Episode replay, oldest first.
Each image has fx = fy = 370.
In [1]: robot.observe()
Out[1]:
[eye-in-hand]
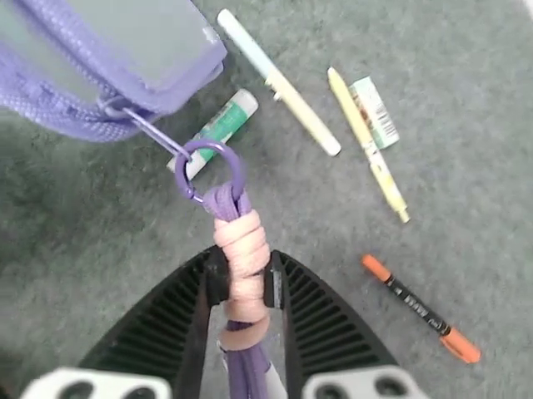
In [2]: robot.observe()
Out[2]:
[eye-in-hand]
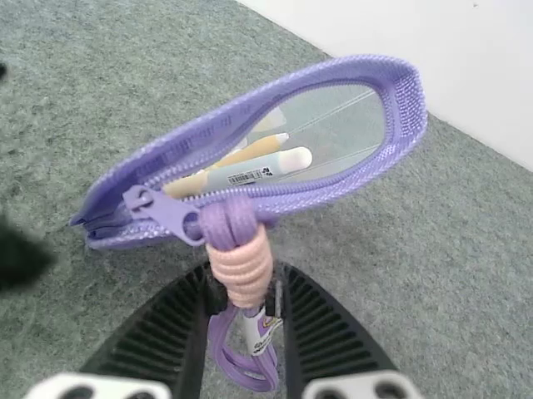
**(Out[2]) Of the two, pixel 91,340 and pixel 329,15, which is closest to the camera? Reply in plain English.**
Should be pixel 91,340.

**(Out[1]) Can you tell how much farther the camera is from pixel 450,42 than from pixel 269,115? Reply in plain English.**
Pixel 450,42 is 52 mm farther back.

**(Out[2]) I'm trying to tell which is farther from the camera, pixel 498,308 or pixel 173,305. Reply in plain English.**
Pixel 498,308, I'd say.

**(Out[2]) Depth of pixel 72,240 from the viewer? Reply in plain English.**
The depth is 267 mm.

